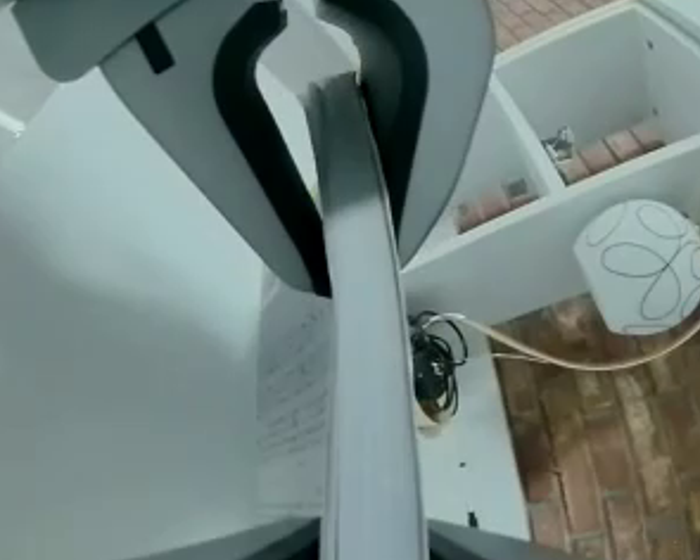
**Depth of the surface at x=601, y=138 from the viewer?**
Maybe 0.547 m.

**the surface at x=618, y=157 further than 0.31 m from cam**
Yes.

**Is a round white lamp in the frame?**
Yes.

